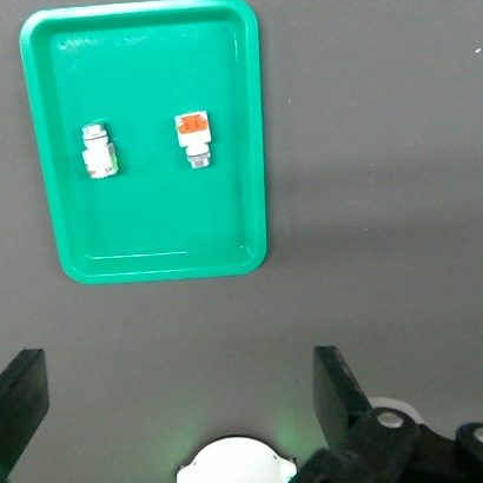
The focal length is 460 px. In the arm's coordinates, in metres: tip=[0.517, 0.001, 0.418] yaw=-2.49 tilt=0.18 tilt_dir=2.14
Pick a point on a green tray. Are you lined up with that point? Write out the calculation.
Green tray: at (127, 67)
Spot straight below the gripper: (207, 164)
Error right in the picture ≈ -0.090 m
Error up in the picture ≈ 0.118 m
Picture right, in the arm's axes = (cos(yaw), sin(yaw)) = (cos(-2.49), sin(-2.49)) = (-0.795, -0.606)
Picture up, in the arm's axes = (-sin(yaw), cos(yaw)) = (0.606, -0.795)
Move = error right · picture right + error up · picture up = -0.090 · (-0.795, -0.606) + 0.118 · (0.606, -0.795) = (0.143, -0.039) m
New position = tip + move = (0.517, 0.001) + (0.143, -0.039) = (0.660, -0.038) m
Distance to move = √(0.143² + (-0.039)²) = 0.148 m
Lined up (within 0.02 m)? 0.148 ≥ 0.02, so no
